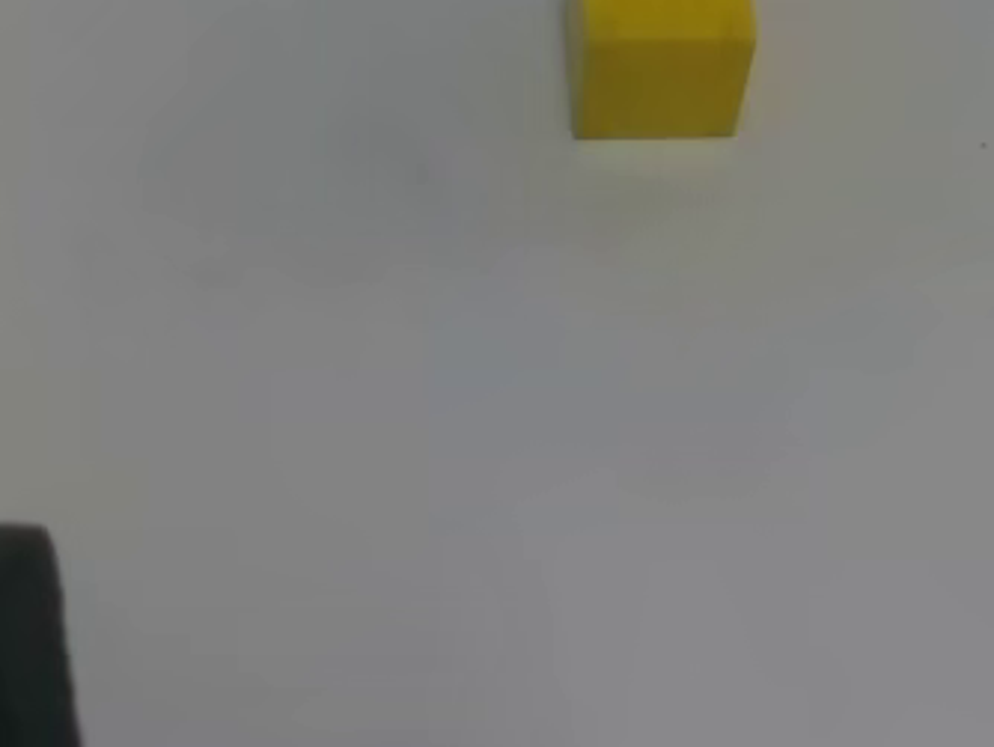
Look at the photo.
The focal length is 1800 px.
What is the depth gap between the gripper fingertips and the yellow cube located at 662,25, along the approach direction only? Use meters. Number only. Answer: 0.287
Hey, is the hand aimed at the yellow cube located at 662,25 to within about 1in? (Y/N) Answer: N
